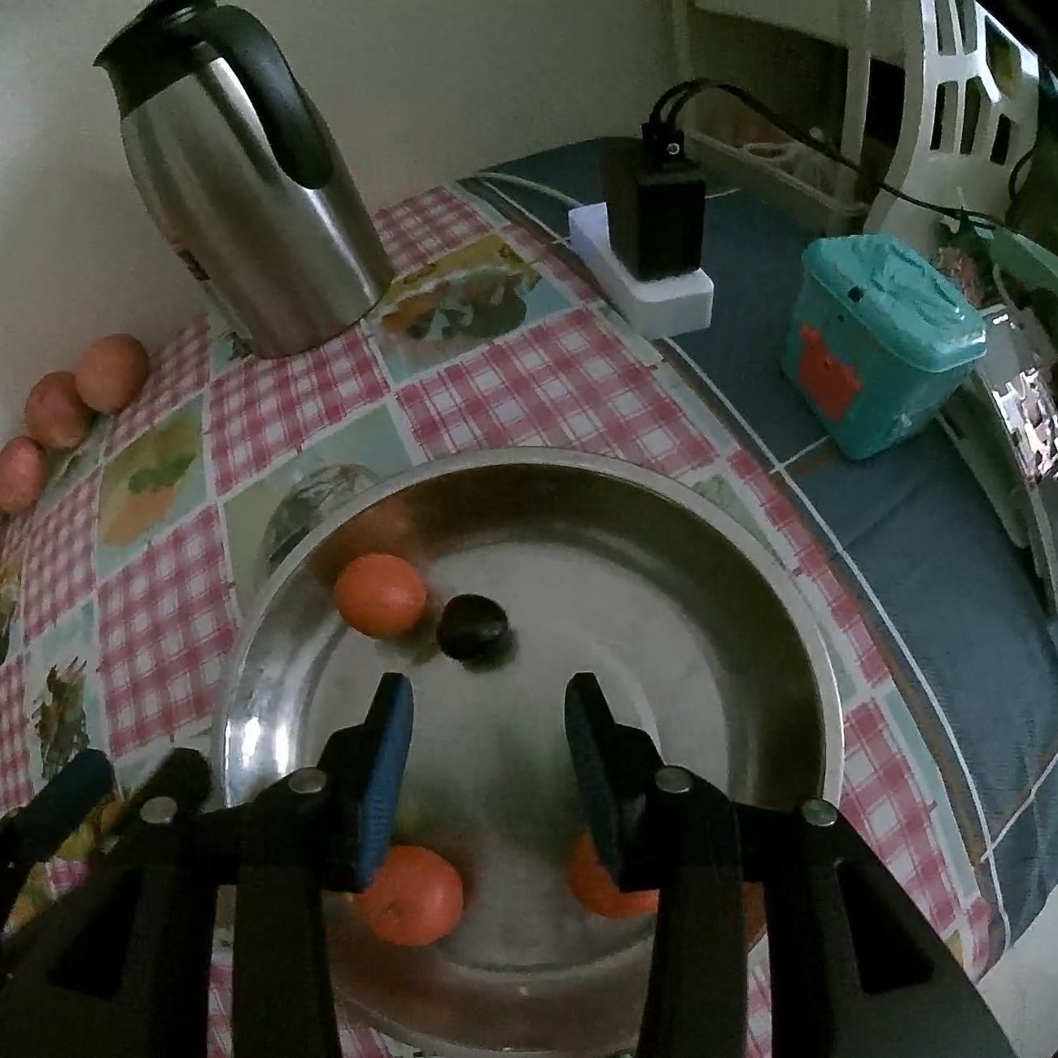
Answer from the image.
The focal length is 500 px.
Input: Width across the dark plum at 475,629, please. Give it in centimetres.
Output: It's about 2.7 cm across.
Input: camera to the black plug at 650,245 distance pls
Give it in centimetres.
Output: It's about 19.8 cm away.
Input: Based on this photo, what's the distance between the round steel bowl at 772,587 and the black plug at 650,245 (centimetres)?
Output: Around 17.0 cm, point to point.
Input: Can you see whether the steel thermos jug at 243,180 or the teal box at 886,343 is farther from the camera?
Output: That's the steel thermos jug.
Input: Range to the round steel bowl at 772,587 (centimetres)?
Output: 14.7 cm or so.
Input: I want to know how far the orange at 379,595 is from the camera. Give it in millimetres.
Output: About 181 mm.
